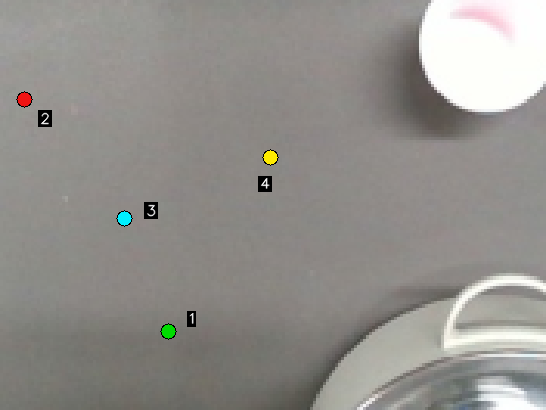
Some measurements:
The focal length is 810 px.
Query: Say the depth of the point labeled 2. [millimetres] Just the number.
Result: 567
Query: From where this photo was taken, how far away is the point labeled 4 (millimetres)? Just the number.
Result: 551
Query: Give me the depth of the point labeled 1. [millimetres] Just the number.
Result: 574
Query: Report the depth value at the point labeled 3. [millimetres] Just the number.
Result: 568
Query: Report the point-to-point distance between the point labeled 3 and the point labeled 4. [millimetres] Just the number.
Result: 112
